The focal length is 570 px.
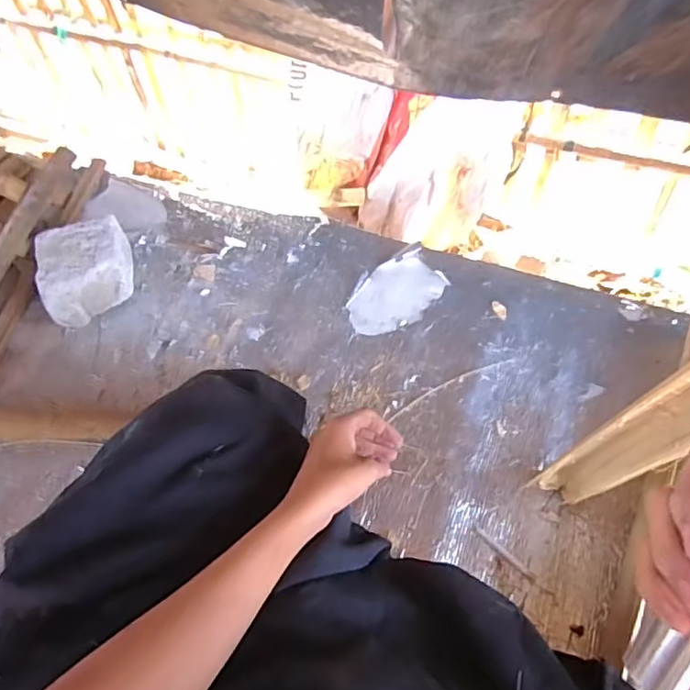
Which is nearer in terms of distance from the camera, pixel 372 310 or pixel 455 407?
pixel 455 407

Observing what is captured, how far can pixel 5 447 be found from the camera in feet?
2.241

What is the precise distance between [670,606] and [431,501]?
1.364 ft

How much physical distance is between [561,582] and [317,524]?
28.0 centimetres

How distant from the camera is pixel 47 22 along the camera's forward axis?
1.713 meters

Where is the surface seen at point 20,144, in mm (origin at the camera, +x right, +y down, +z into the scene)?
(-1198, -741, 2105)

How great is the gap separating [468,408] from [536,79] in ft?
2.365

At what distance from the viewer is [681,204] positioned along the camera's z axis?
1324mm

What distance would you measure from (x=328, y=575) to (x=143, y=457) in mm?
207

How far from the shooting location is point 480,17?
0.970 meters

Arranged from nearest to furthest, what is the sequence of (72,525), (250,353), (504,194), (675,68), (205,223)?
(72,525) → (250,353) → (205,223) → (675,68) → (504,194)

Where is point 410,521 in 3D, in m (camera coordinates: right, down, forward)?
(0.075, 0.201, 0.649)

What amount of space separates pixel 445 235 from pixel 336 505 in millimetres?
1062

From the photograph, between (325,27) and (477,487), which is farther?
(325,27)

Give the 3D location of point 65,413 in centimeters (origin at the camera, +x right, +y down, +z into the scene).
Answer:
(-35.2, 8.6, 71.7)

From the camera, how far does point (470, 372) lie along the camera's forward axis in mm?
751

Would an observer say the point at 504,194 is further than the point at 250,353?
Yes

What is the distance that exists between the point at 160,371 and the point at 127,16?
125.9 cm

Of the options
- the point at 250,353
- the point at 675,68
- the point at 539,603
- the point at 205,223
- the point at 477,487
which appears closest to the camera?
the point at 539,603

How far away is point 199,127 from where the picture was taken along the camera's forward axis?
1.800 m

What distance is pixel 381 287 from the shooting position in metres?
0.844

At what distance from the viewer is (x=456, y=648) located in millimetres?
477

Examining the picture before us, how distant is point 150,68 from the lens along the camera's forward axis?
1.682 metres
